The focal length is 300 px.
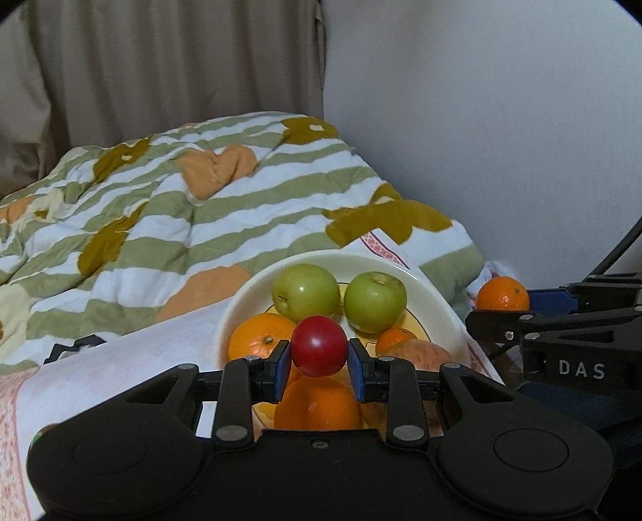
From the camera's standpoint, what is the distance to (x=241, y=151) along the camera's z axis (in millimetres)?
752

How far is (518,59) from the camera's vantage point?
386mm

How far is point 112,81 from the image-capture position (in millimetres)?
758

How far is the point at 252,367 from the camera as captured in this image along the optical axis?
10.8 cm

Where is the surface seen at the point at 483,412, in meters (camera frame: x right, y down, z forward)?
(0.042, 0.034, 0.064)

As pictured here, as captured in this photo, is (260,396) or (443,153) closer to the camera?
(260,396)

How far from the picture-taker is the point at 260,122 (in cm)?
94.3

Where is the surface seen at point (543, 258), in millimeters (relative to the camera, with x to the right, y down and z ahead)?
(502, -48, 540)

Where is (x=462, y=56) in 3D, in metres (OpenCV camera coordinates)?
(0.333, -0.528, 0.501)

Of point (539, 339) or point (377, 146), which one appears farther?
point (377, 146)

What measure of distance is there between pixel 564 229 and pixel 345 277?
529 mm

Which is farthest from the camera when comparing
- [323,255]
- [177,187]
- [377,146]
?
[377,146]

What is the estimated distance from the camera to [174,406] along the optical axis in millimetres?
71

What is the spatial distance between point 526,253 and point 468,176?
0.796 ft

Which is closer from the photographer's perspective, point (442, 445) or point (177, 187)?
point (442, 445)

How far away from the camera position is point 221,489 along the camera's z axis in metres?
0.04

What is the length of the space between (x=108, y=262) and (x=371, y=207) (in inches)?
20.87

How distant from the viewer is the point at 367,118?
924mm

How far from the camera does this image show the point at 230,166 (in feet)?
2.38

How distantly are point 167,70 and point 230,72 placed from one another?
27.0 centimetres

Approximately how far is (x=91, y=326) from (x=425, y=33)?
98.5 cm

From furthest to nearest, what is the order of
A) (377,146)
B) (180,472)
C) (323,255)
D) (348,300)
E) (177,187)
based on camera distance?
(377,146), (177,187), (323,255), (348,300), (180,472)

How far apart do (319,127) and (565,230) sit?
31.75 inches
